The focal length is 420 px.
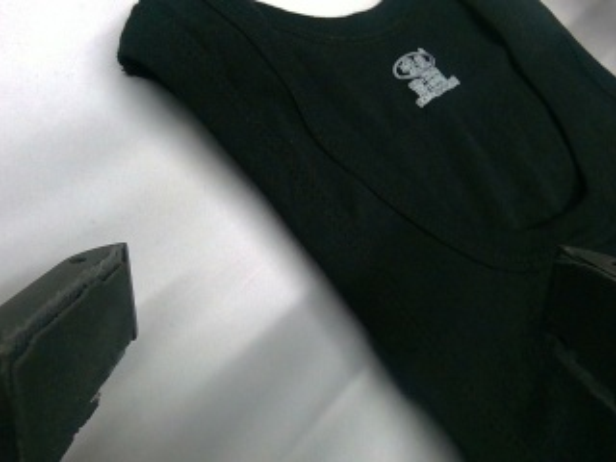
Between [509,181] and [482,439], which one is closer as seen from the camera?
[482,439]

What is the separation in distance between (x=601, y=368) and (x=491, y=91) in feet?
0.47

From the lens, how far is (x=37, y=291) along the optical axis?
66mm

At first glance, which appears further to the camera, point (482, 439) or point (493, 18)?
point (493, 18)

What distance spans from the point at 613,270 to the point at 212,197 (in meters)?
0.10

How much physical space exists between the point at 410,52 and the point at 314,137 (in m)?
0.07

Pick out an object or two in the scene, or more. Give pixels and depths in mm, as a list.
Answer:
- small white printed label [424,77]: 175 mm

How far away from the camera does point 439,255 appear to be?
144mm

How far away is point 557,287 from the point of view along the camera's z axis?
8.6 centimetres

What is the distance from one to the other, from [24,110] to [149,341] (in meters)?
0.08

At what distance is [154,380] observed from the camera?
10.6cm

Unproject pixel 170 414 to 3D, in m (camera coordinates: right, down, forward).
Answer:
(-0.035, 0.047, 0.104)

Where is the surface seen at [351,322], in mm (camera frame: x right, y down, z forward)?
(13, 28, 129)

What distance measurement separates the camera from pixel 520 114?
0.613 ft

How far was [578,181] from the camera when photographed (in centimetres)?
18.3

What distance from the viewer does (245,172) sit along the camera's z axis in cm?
13.1

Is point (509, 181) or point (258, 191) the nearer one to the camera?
point (258, 191)

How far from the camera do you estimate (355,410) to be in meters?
0.12
